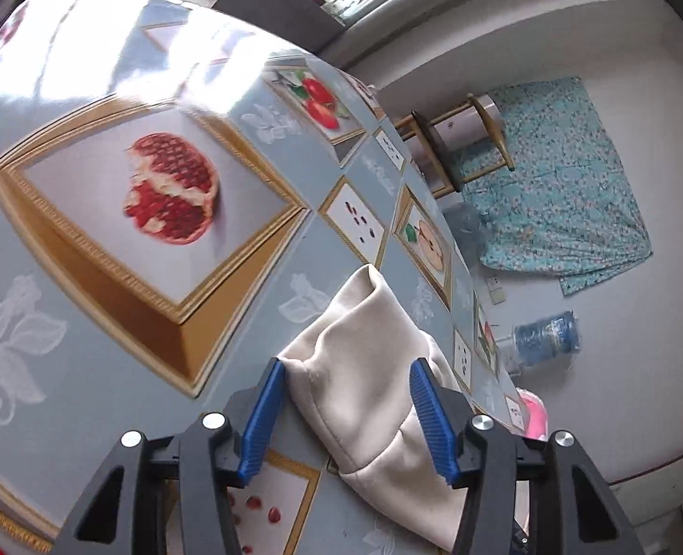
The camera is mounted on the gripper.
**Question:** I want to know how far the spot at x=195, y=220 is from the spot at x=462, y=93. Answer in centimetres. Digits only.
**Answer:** 184.8

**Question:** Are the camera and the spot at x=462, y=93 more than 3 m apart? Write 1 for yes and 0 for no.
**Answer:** 0

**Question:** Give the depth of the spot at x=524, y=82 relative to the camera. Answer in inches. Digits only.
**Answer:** 50.6

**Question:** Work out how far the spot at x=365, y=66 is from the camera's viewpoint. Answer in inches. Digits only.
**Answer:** 51.1

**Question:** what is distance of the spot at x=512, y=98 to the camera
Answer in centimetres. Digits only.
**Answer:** 137.2

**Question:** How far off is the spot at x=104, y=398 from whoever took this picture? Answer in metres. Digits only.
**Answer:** 0.069

